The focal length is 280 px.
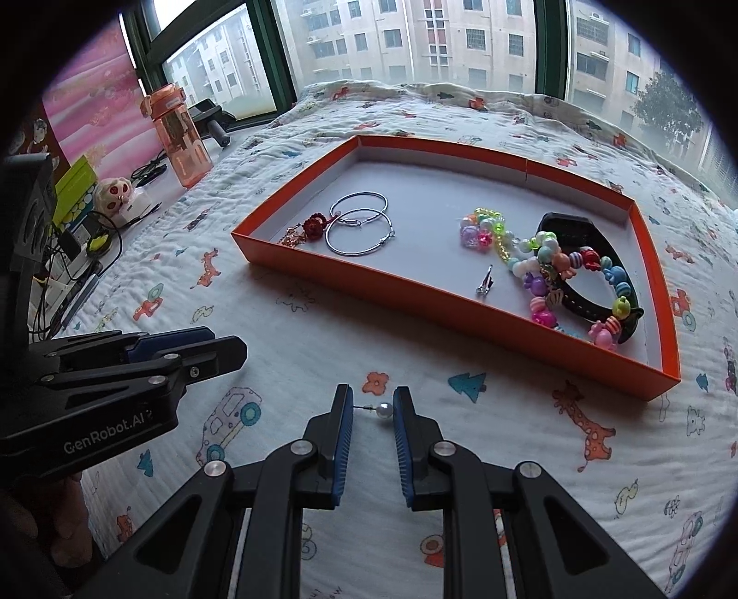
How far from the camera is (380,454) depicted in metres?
0.116

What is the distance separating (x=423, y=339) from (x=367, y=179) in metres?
0.186

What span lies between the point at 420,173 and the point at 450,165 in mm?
32

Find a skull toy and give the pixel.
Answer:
(113, 190)

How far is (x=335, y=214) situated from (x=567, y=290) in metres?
0.183

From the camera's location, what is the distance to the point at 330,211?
0.226 meters

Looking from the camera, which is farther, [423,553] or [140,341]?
[140,341]

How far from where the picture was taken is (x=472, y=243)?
0.180 metres

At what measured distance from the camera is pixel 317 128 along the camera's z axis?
0.374 m

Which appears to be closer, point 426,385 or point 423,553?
point 423,553

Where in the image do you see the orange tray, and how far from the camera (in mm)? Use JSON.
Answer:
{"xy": [414, 294], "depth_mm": 137}

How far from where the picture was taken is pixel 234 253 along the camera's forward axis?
0.220 meters

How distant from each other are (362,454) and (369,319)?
0.243 ft

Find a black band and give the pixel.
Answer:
[580, 234]

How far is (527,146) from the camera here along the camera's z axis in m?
0.277

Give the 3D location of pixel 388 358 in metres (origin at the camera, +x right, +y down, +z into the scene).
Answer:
(0.009, 0.020, 0.144)

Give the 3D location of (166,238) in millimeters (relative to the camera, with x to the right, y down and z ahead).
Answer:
(-253, -100, 275)

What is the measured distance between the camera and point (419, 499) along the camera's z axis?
0.065 metres

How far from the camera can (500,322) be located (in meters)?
0.120

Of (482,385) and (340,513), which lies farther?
(482,385)
